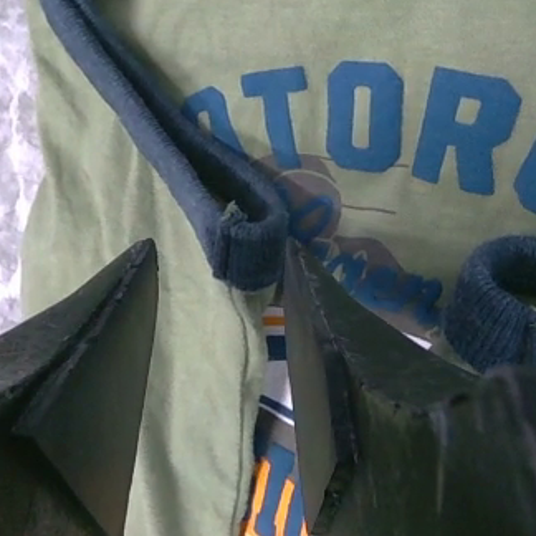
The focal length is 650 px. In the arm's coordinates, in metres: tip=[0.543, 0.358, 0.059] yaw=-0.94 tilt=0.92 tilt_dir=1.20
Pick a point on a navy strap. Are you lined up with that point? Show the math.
Navy strap: at (230, 202)
Where the gripper would land if it went straight down: (236, 249)
Gap right in the picture ≈ -0.013 m
Gap up in the picture ≈ 0.008 m
Picture right, in the arm's axes = (cos(yaw), sin(yaw)) = (cos(-0.94), sin(-0.94)) = (0.590, -0.808)
Picture up, in the arm's axes = (-sin(yaw), cos(yaw)) = (0.808, 0.590)
Move = gap right * picture right + gap up * picture up = -0.013 * (0.590, -0.808) + 0.008 * (0.808, 0.590) = (-0.001, 0.015) m
Goal = tip + move = (0.543, 0.358) + (-0.001, 0.015) = (0.542, 0.373) m
Length of the move = sqrt((-0.001)^2 + 0.015^2) = 0.015 m
Lined up (within 0.02 m)? 0.015 < 0.02, so yes
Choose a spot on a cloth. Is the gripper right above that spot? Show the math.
Cloth: at (391, 25)
Where the gripper would land if it went straight down: (236, 249)
Gap right in the picture ≈ 0.026 m
Gap up in the picture ≈ 0.053 m
Picture right, in the arm's axes = (cos(yaw), sin(yaw)) = (cos(-0.94), sin(-0.94)) = (0.590, -0.808)
Picture up, in the arm's axes = (-sin(yaw), cos(yaw)) = (0.808, 0.590)
Move = gap right * picture right + gap up * picture up = 0.026 * (0.590, -0.808) + 0.053 * (0.808, 0.590) = (0.058, 0.010) m
Goal = tip + move = (0.543, 0.358) + (0.058, 0.010) = (0.601, 0.368) m
Length of the move = sqrt(0.058^2 + 0.010^2) = 0.059 m
Lined up (within 0.02 m)? 0.059 >= 0.02, so no
